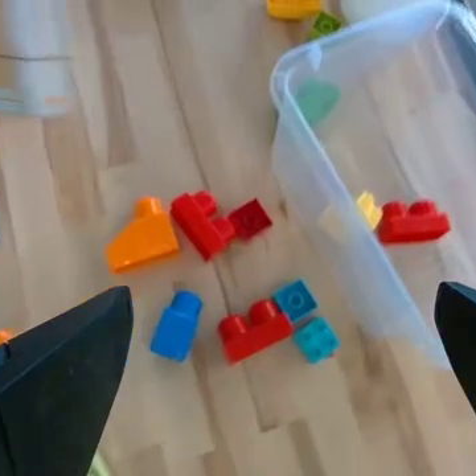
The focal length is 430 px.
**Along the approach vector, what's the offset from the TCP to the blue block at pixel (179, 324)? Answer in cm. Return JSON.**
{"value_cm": 22.7}

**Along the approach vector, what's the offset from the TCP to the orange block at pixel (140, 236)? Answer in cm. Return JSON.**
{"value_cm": 26.8}

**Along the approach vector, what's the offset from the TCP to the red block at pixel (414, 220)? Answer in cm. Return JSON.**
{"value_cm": 30.8}

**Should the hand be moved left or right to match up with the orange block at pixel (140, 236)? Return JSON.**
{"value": "left"}

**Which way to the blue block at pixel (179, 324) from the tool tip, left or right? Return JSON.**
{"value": "left"}

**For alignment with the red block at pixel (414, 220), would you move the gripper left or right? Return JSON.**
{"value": "right"}

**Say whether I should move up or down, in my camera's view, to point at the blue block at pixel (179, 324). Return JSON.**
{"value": "down"}

